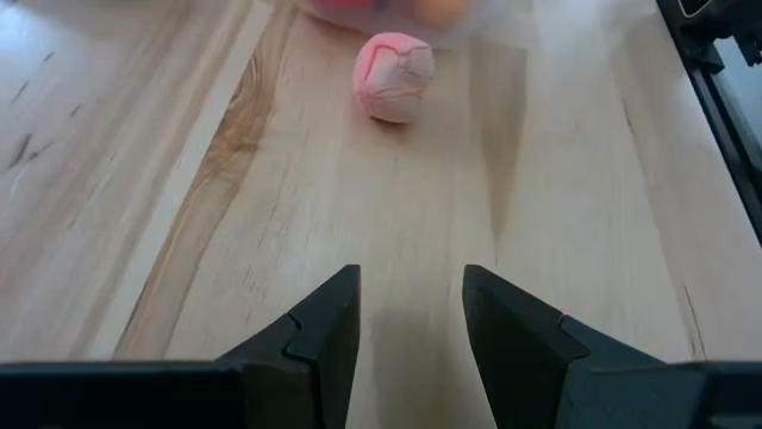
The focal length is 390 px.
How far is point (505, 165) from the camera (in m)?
0.155
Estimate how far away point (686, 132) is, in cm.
19.5
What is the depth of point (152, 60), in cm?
14.1
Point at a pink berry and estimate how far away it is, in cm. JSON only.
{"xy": [395, 78], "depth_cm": 13.4}
